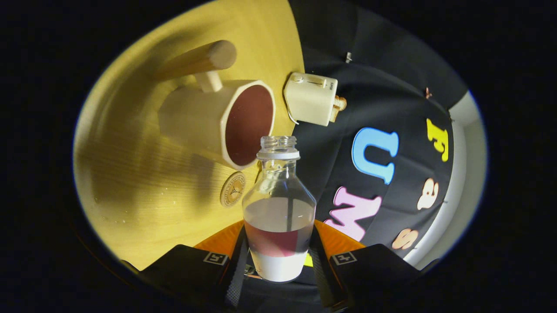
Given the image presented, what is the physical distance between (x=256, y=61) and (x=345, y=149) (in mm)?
634

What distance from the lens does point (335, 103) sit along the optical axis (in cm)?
42.8

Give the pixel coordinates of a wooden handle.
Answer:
[200, 58]

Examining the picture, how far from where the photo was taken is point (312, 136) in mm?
744

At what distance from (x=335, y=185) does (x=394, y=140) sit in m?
0.494

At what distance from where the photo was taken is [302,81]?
378 millimetres

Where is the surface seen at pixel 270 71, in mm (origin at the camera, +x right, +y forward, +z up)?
(-32, 301, 271)

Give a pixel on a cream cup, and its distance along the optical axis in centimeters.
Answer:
(217, 121), 7.0 centimeters

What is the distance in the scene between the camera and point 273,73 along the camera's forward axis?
317mm

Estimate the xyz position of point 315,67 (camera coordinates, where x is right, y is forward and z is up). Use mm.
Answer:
(238, 783, 783)

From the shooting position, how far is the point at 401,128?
0.642m

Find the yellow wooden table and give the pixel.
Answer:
(139, 182)

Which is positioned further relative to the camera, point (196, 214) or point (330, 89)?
point (330, 89)

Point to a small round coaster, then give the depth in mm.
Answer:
(233, 189), 262 mm

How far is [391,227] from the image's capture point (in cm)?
58.5

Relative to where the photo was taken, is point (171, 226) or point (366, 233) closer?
point (171, 226)

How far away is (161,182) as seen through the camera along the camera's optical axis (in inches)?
4.72

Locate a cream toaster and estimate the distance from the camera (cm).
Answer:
(310,98), 38.3 cm

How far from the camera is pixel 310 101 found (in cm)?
39.6

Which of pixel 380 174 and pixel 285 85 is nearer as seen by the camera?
pixel 285 85

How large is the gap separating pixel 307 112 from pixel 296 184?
43.4 centimetres

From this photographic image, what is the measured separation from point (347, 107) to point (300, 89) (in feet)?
1.612
